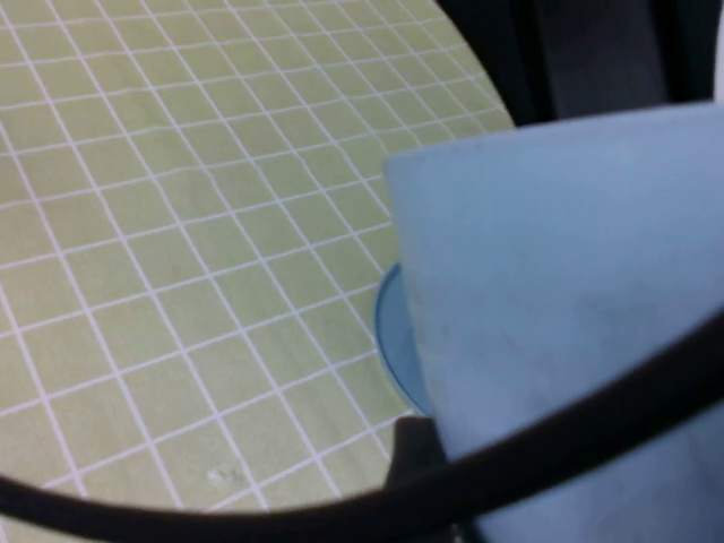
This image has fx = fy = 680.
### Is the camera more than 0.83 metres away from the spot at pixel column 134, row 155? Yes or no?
No

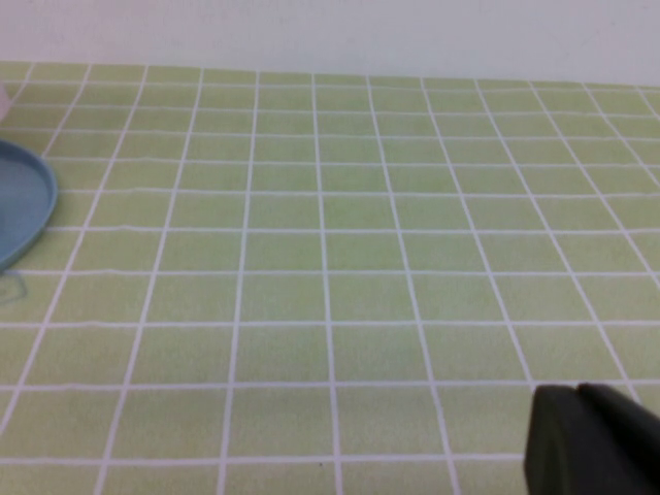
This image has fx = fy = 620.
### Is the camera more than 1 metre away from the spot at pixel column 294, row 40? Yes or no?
No

